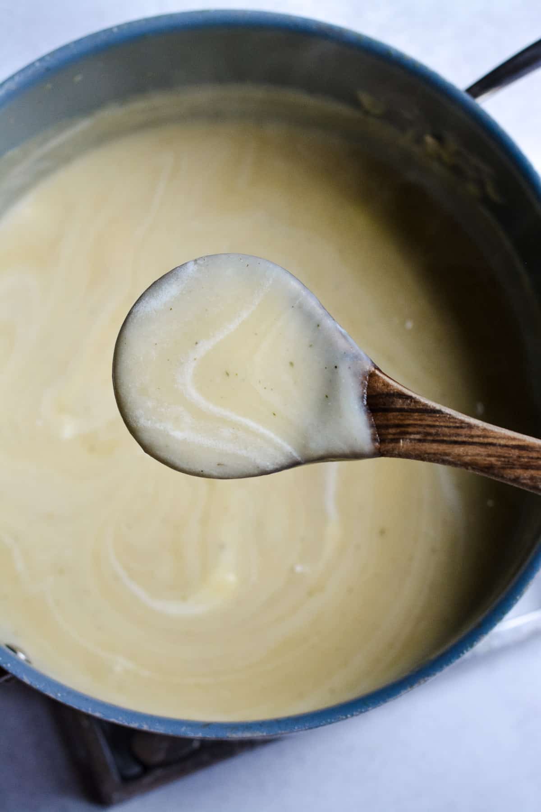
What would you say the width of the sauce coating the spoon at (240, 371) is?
about 6.2 centimeters
